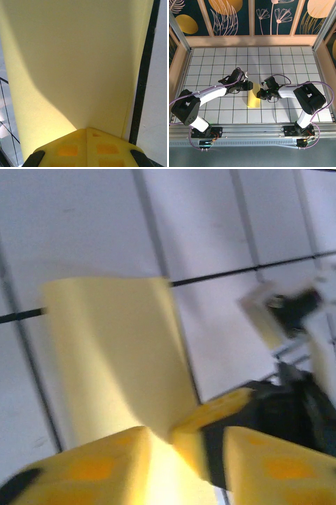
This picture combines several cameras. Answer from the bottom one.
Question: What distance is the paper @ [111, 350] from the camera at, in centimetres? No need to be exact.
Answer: It's 18 centimetres away.

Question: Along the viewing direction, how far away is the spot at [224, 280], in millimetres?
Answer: Around 232 millimetres.

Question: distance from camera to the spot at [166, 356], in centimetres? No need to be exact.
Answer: It's roughly 20 centimetres from the lens.

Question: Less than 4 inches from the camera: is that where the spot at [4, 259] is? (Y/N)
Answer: N

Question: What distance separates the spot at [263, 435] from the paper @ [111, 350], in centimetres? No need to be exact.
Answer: Close to 12 centimetres.

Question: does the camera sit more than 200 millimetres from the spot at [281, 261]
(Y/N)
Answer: Y

